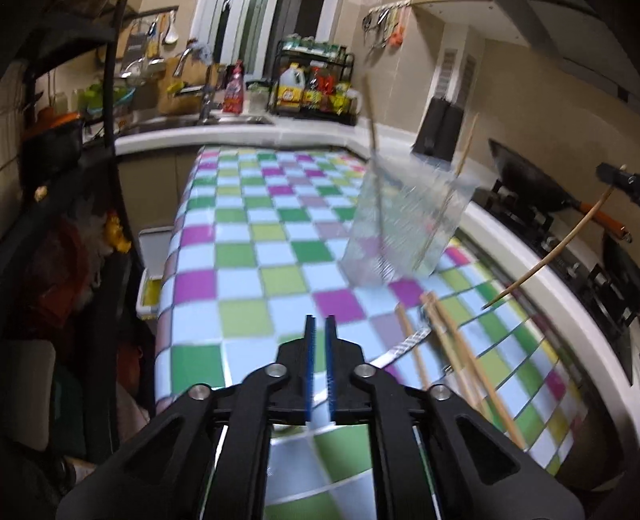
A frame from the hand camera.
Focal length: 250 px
<question>Is pixel (522, 331) more remote from the camera than pixel (345, 117)?</question>
<answer>no</answer>
<question>Distance of pixel (433, 104) from the lens? Round it. Tell me briefly.</question>
<answer>I'd say 62 cm.</answer>
<question>closer to camera: pixel (306, 93) or pixel (285, 441)? Tell me briefly.</question>
<answer>Should be pixel (285, 441).</answer>
<question>Estimate how far from the lens pixel (303, 231) is. Round it. Tell me briefly.</question>
<answer>Maybe 36 cm.</answer>
<question>How far does the camera sit from pixel (443, 333)? Round it. Tell me briefly.</question>
<answer>Somewhere near 23 cm.</answer>
